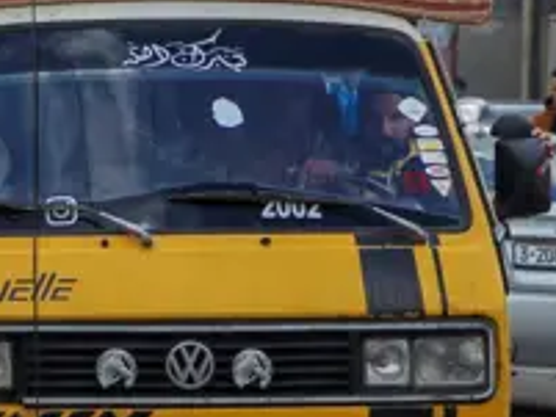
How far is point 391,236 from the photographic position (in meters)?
8.58

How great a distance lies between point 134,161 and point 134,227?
1.12 ft

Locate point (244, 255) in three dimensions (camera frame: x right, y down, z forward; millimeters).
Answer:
(-90, 128, 8408)

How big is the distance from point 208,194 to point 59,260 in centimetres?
52

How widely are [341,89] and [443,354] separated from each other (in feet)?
3.28

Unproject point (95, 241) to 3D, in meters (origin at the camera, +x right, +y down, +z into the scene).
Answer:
(-0.50, 0.09, 8.44)

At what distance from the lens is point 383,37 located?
9.13 meters

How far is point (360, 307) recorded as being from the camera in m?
8.33

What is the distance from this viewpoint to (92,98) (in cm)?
887

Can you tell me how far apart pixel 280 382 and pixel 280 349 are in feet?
0.29

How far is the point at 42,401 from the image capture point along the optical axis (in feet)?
27.0

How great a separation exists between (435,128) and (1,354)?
153cm

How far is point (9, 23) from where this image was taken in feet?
29.5

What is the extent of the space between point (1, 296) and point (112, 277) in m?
0.30

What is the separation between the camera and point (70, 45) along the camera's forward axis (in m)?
8.98

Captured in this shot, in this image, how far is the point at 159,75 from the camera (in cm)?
892

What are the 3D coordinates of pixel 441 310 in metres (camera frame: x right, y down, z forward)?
(0.44, 0.28, 8.36)

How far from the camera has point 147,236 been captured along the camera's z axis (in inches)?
333
